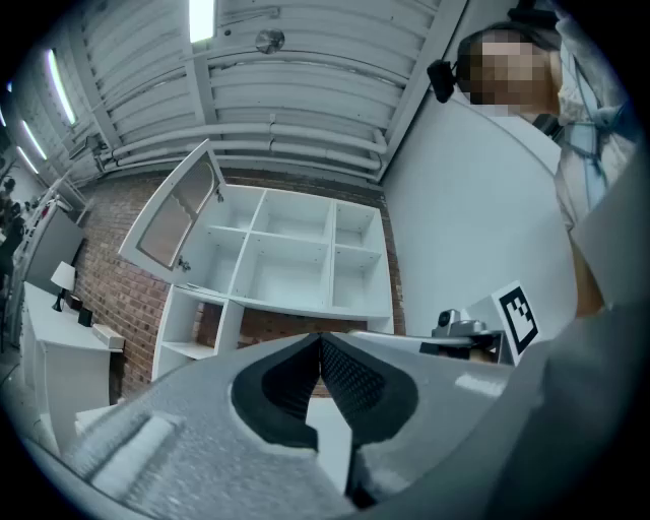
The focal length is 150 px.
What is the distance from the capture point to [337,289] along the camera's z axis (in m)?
0.910

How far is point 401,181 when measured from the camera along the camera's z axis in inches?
49.64

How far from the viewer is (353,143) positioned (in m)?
1.080

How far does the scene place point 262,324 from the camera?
80.5 centimetres

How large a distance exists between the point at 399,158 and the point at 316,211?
1109 mm

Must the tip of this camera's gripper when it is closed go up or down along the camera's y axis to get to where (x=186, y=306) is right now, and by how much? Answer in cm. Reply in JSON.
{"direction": "down", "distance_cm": 17.8}

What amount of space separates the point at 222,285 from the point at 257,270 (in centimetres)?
22.3

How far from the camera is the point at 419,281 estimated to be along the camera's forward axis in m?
0.958

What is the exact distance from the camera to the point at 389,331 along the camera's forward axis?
63.5 cm

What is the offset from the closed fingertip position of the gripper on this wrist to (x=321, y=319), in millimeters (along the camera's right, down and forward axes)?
(-17, 309, 774)

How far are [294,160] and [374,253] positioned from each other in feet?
3.779

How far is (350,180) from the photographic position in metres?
1.529

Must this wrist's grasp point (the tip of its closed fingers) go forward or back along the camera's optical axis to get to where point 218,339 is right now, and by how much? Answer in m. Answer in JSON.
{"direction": "forward", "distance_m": 0.369}

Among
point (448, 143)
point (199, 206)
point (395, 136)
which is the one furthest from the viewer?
point (395, 136)

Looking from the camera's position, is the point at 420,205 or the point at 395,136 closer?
the point at 420,205

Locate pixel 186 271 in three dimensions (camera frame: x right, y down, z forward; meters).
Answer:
(-0.655, 0.061, 0.594)

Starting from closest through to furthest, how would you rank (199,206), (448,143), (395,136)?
1. (199,206)
2. (448,143)
3. (395,136)

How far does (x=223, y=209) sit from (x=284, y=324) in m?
0.812

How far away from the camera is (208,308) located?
0.773 meters

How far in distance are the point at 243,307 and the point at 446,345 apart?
846mm

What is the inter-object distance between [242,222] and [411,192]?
1.347m

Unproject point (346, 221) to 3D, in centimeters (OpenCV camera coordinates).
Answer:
(16.5, -25.8, 103.8)

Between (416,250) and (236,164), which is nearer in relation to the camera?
(416,250)

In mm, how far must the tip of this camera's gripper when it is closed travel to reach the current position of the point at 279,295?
789

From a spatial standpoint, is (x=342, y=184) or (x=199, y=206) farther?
(x=342, y=184)

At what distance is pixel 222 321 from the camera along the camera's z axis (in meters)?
0.512

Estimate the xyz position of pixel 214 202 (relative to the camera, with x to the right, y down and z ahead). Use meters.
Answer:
(-0.618, -0.324, 0.744)
